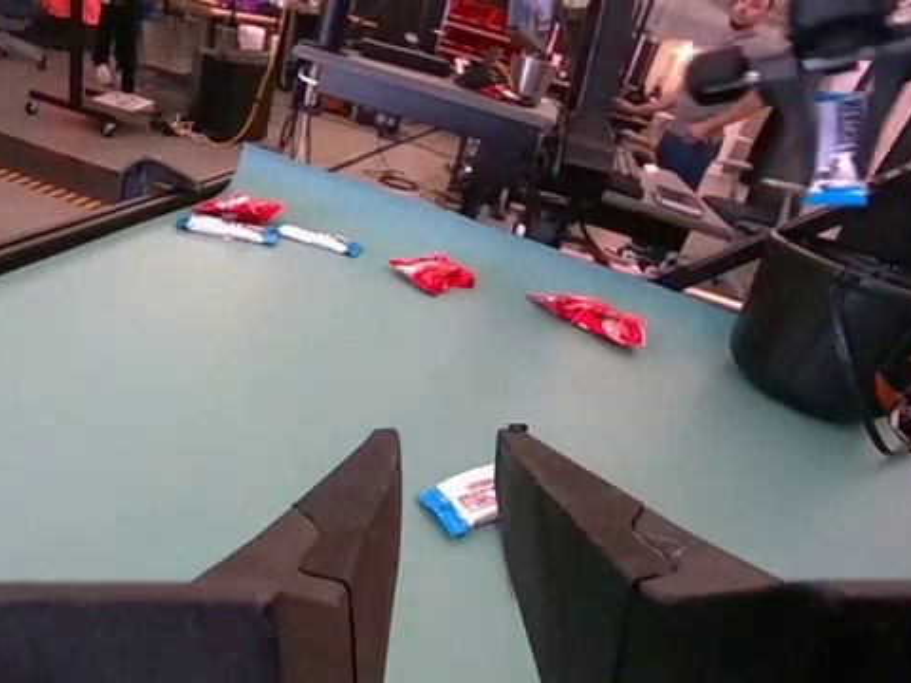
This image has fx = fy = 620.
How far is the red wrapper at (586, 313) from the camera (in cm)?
59.8
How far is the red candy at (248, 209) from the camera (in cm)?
64.5
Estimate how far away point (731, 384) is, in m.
0.573
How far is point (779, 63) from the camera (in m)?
0.422
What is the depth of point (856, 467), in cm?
48.8
